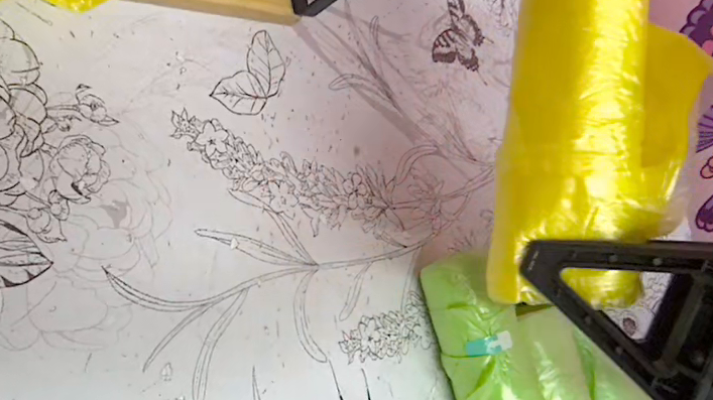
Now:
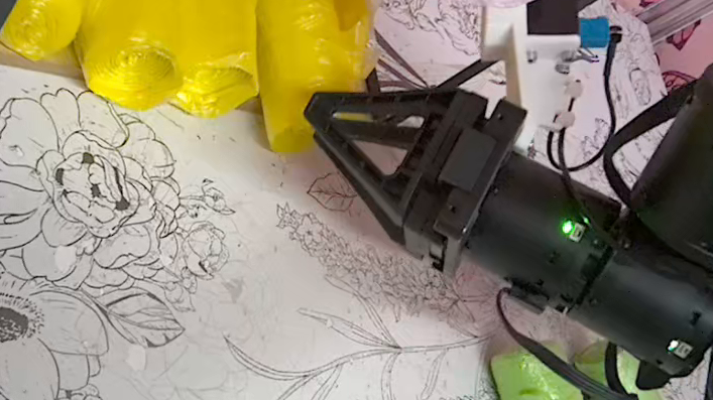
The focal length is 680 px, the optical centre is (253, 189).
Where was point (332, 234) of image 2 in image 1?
[239, 142]
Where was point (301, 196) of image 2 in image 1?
[202, 100]
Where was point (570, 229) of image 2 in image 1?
moved
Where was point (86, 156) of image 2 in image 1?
out of view
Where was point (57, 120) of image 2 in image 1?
out of view
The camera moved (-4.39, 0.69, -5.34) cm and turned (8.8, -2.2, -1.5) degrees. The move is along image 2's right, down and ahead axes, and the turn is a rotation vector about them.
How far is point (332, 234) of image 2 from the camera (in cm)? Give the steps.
Match in image 1: (239, 142)
Lens distortion: small
With the camera's turn undone = (239, 142) rotated by (-8.8, 2.2, 1.5) degrees = (265, 247)
Disparity in x = 265 - 332 = -67 px
Pixels from centre = 265 - 253 = 12 px
Depth = (focal length × move right - pixels from centre × move ahead) / disparity = (680 × (-4.39) - 12 × (-5.34)) / (-67) = (-2985.2 - (-64.08)) / (-67) = -2921.12 / (-67) = 43.6 cm
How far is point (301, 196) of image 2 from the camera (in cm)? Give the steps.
Match in image 1: (202, 100)
Lens distortion: small
With the camera's turn undone = (202, 100) rotated by (-8.8, 2.2, 1.5) degrees = (230, 204)
Disparity in x = 230 - 301 = -71 px
Pixels from centre = 230 - 253 = -23 px
Depth = (focal length × move right - pixels from centre × move ahead) / disparity = (680 × (-4.39) - (-23) × (-5.34)) / (-71) = (-2985.2 - 122.82) / (-71) = -3108.02 / (-71) = 43.8 cm
